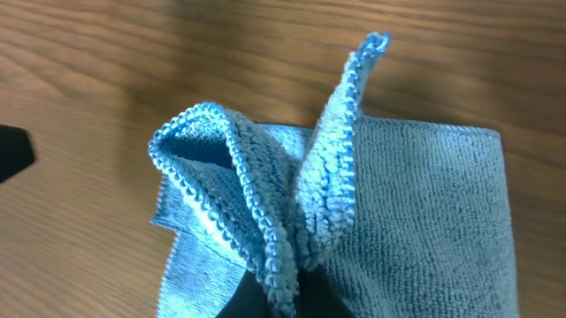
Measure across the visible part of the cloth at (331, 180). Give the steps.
Real size ≈ 18.2 cm
Endpoints: (160, 190), (503, 171)
Apparent size = √((503 − 160)² + (190 − 171)²) = 344 px
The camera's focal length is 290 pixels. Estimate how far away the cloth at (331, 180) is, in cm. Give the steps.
Depth = focal length × real size ÷ apparent size = 290 × 18.2 ÷ 344 = 15.3 cm
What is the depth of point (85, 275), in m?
0.184
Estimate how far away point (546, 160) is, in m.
0.132
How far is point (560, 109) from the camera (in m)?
0.134
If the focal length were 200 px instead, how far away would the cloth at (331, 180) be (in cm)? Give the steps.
Depth = focal length × real size ÷ apparent size = 200 × 18.2 ÷ 344 = 10.6 cm
